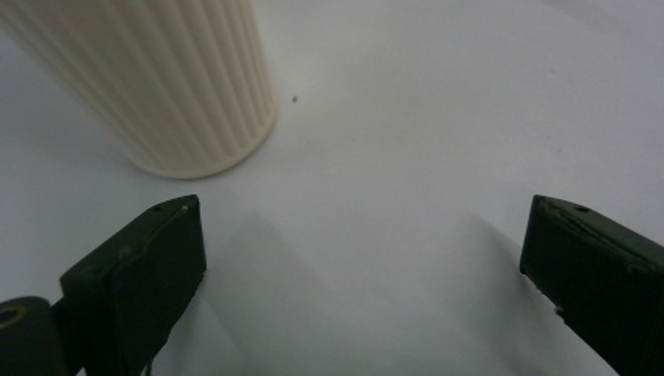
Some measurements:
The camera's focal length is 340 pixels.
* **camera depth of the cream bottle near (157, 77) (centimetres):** 7.8
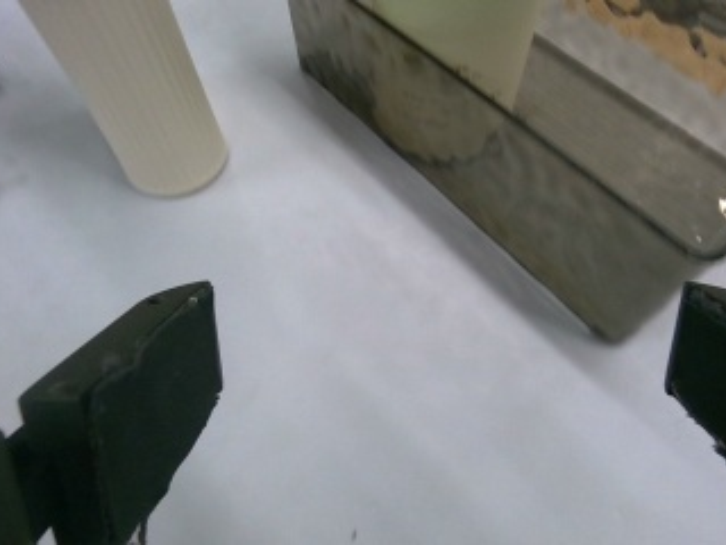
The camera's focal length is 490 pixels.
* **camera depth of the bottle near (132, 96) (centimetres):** 21.6
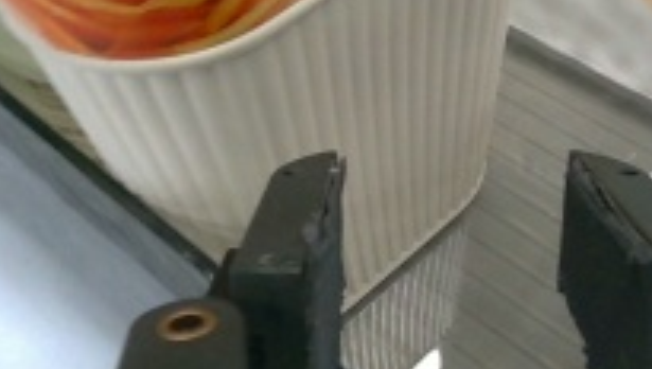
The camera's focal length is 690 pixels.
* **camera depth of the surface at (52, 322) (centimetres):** 20.9
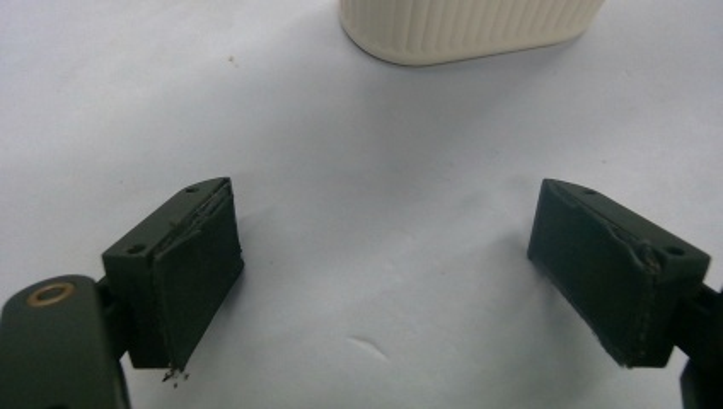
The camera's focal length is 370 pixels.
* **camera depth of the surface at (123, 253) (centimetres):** 6.0
